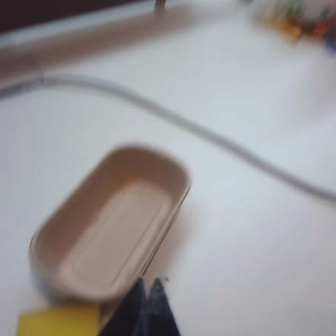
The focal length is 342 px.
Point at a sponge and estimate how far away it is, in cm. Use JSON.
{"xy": [57, 323], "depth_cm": 30.1}
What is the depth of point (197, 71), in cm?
62.9
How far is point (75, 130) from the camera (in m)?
0.498
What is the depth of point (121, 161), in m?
0.420
